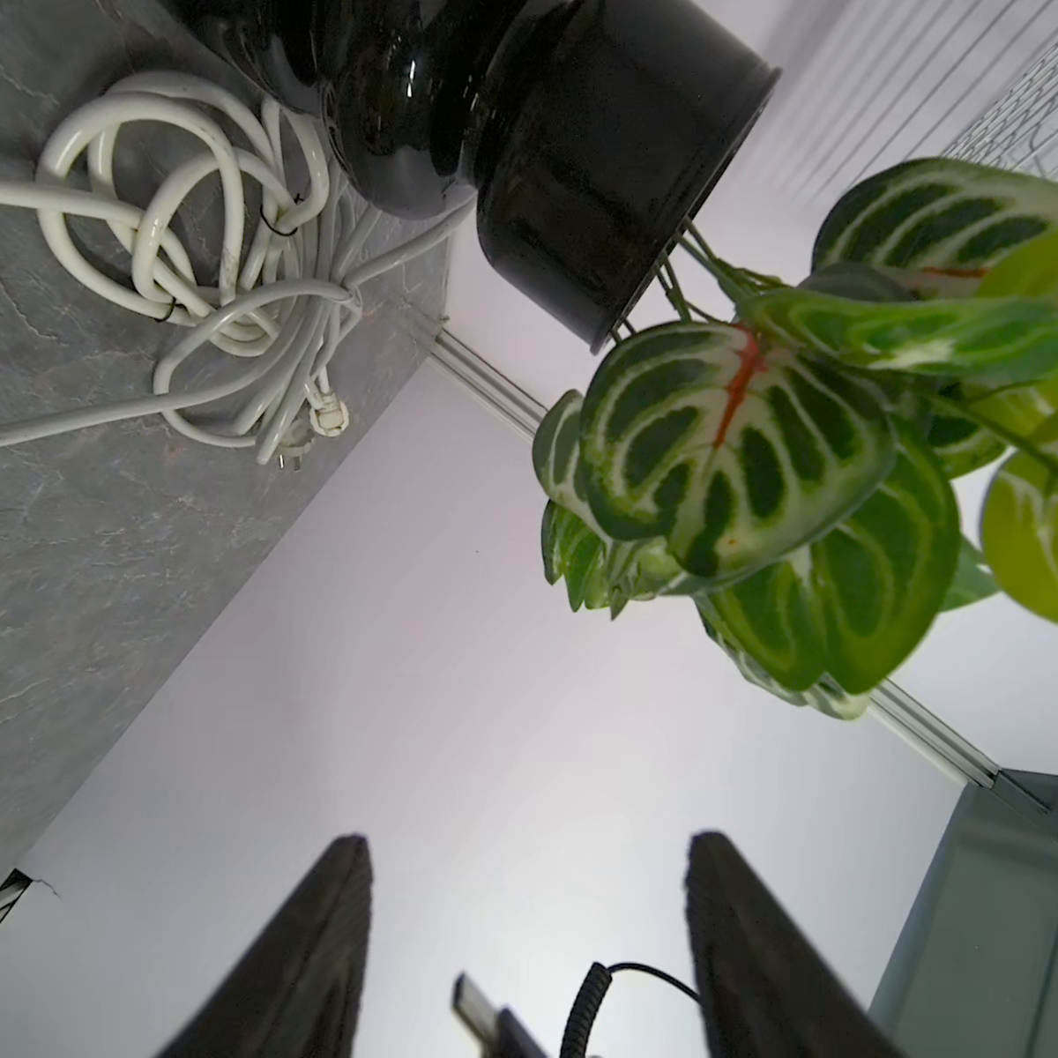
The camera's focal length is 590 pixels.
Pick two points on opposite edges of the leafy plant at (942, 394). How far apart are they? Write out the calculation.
Real size ≈ 9.6 cm
Edges: (901, 165), (979, 599)
Size in pixels = sqrt((979 - 901)^2 + (599 - 165)^2) = 441 px
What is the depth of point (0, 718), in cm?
36.7
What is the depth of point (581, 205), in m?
0.16
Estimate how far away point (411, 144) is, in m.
0.18
